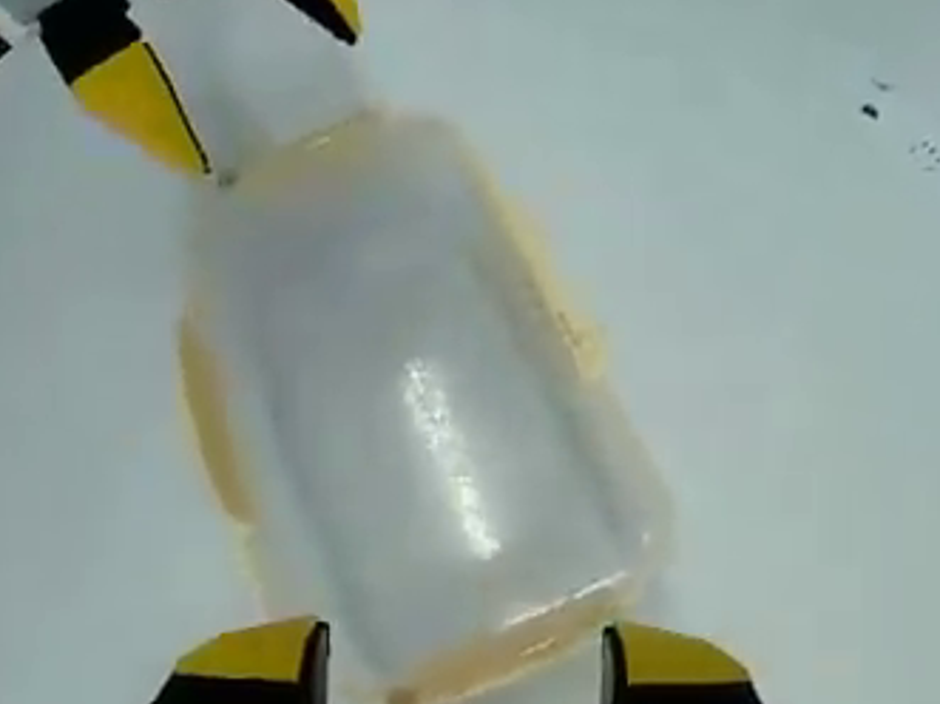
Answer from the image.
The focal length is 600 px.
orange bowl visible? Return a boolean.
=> False
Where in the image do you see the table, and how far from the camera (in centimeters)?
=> (x=876, y=347), 22.0 cm
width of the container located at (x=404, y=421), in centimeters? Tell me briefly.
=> Just about 16.1 cm.
